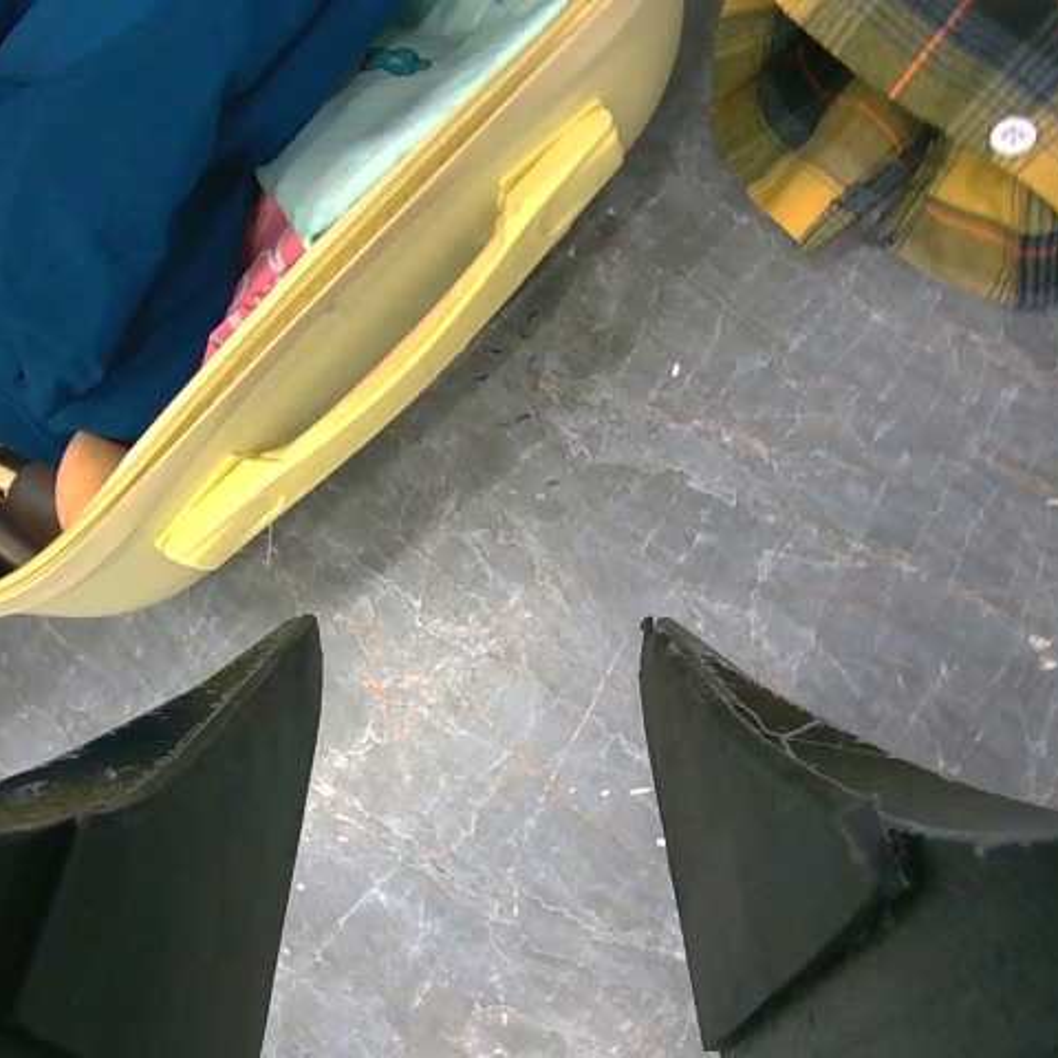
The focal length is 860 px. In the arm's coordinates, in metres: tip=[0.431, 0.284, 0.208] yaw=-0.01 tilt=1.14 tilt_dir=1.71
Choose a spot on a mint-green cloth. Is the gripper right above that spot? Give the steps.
Mint-green cloth: pixel (441, 49)
Spot straight below the gripper: (631, 686)
Offset right in the image: about -0.054 m
Offset up in the image: about 0.241 m
Image right, in the arm's axes = (cos(yaw), sin(yaw)) = (cos(-0.01), sin(-0.01)) = (1.000, -0.010)
Image up, in the arm's axes = (-sin(yaw), cos(yaw)) = (0.010, 1.000)
Move = offset right * image right + offset up * image up = -0.054 * (1.000, -0.010) + 0.241 * (0.010, 1.000) = (-0.052, 0.242) m
Target = tip + move = (0.431, 0.284) + (-0.052, 0.242) = (0.379, 0.526) m
Distance to move = sqrt((-0.052)^2 + 0.242^2) = 0.248 m
Lined up (within 0.02 m)? 0.248 >= 0.02, so no
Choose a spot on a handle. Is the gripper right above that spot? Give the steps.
Handle: pixel (549, 188)
Spot straight below the gripper: (631, 686)
Offset right in the image: about -0.009 m
Offset up in the image: about 0.160 m
Image right, in the arm's axes = (cos(yaw), sin(yaw)) = (cos(-0.01), sin(-0.01)) = (1.000, -0.010)
Image up, in the arm's axes = (-sin(yaw), cos(yaw)) = (0.010, 1.000)
Move = offset right * image right + offset up * image up = -0.009 * (1.000, -0.010) + 0.160 * (0.010, 1.000) = (-0.007, 0.160) m
Target = tip + move = (0.431, 0.284) + (-0.007, 0.160) = (0.424, 0.444) m
Distance to move = sqrt((-0.007)^2 + 0.160^2) = 0.160 m
Lined up (within 0.02 m)? 0.160 >= 0.02, so no
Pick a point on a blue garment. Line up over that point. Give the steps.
Blue garment: pixel (31, 263)
Spot straight below the gripper: (631, 686)
Offset right in the image: about -0.156 m
Offset up in the image: about 0.121 m
Image right, in the arm's axes = (cos(yaw), sin(yaw)) = (cos(-0.01), sin(-0.01)) = (1.000, -0.010)
Image up, in the arm's axes = (-sin(yaw), cos(yaw)) = (0.010, 1.000)
Move = offset right * image right + offset up * image up = -0.156 * (1.000, -0.010) + 0.121 * (0.010, 1.000) = (-0.155, 0.123) m
Target = tip + move = (0.431, 0.284) + (-0.155, 0.123) = (0.276, 0.407) m
Distance to move = sqrt((-0.155)^2 + 0.123^2) = 0.198 m
Lined up already (within 0.02 m)? 0.198 >= 0.02, so no
